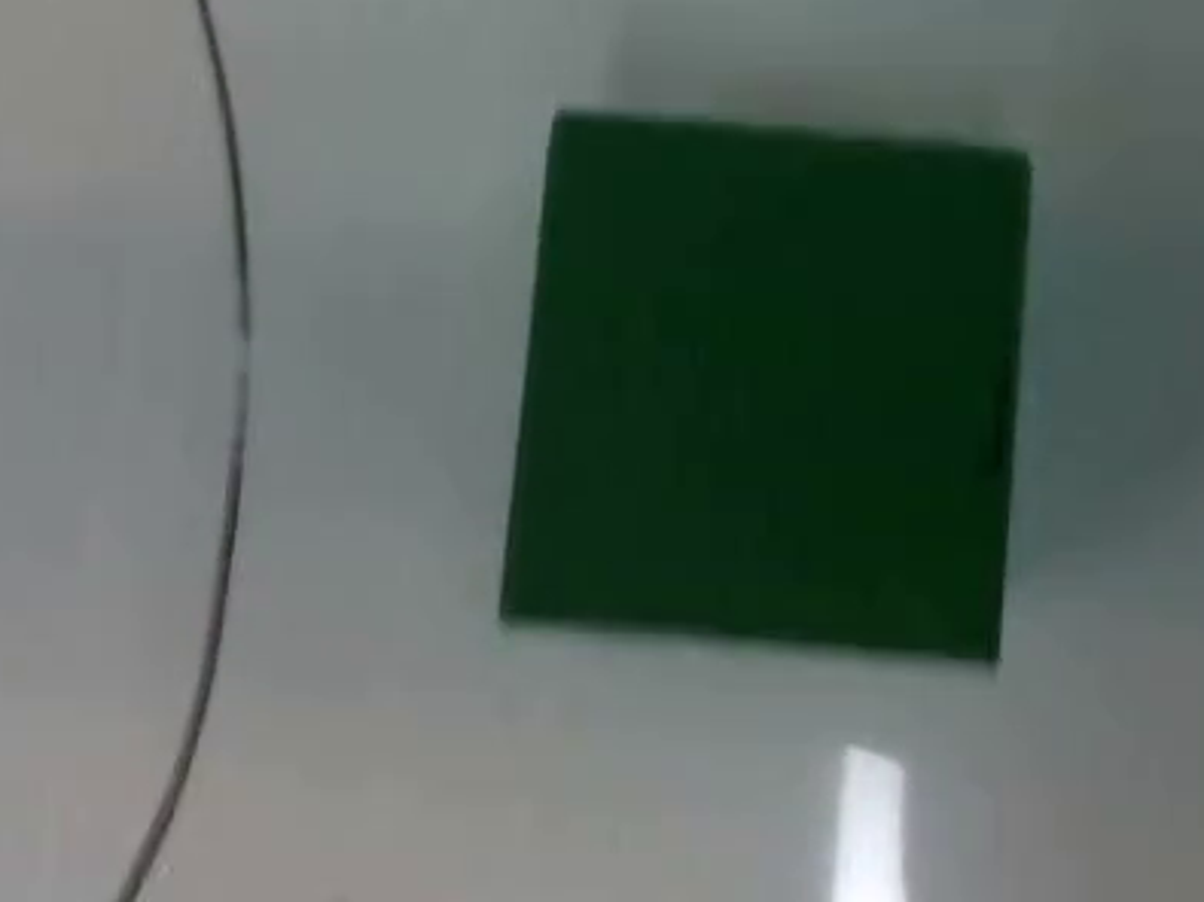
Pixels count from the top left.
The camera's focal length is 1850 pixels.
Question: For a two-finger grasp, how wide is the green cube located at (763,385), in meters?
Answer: approximately 0.047 meters

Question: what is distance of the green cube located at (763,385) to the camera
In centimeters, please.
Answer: approximately 17.9 centimeters

